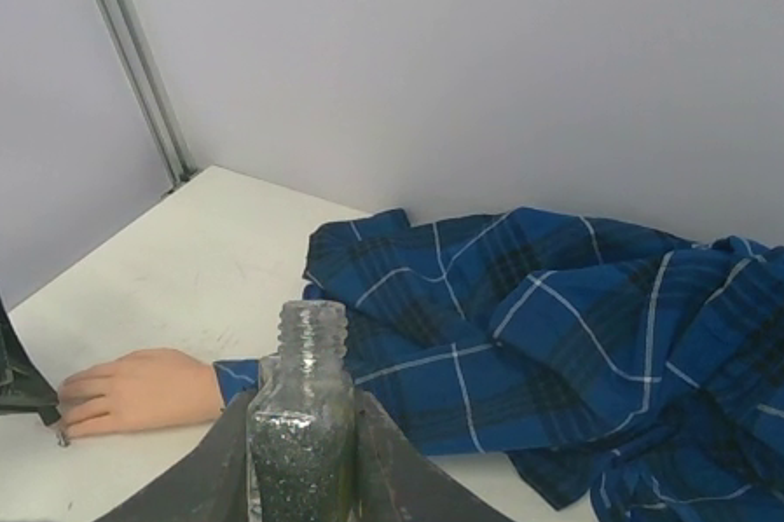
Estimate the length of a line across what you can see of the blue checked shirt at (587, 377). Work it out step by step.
Physical size ~ 19.7 cm
Endpoints: (585, 492), (591, 218)
Size in pixels = sqrt((591 - 585)**2 + (492 - 218)**2) = 274 px
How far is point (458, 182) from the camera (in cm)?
63.1
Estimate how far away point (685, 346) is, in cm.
42.2
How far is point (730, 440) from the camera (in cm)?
43.3
